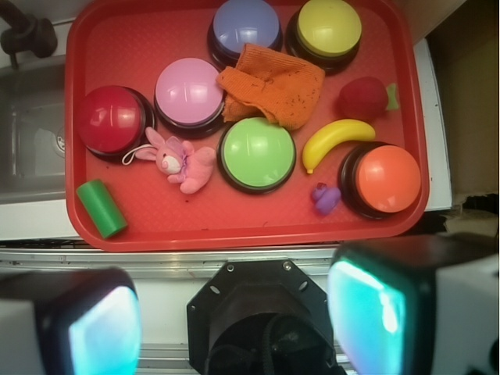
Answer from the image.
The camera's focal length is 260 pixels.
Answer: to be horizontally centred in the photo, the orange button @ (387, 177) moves left.
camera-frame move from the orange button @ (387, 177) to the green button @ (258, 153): 13.1 centimetres to the left, 2.5 centimetres up and 0.6 centimetres forward
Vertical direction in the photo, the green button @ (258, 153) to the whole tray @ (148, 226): down.
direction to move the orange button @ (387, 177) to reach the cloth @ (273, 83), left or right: left
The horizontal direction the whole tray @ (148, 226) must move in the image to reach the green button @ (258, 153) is right.
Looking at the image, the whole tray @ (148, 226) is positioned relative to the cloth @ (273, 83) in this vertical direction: down.
